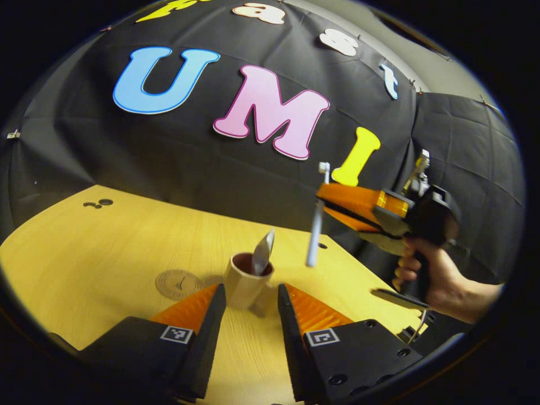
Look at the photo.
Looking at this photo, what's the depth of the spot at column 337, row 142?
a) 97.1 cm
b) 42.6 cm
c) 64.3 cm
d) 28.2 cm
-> c) 64.3 cm
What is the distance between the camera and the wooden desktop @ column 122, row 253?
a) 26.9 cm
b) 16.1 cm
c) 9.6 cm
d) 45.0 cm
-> a) 26.9 cm
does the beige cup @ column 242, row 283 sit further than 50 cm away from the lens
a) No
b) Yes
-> a) No
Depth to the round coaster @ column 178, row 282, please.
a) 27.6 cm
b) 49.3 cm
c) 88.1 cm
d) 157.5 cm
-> a) 27.6 cm
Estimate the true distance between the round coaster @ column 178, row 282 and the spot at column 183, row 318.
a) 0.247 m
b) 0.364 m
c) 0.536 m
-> a) 0.247 m
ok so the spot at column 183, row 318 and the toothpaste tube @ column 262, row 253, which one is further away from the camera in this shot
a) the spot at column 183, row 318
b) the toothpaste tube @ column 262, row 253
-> b) the toothpaste tube @ column 262, row 253
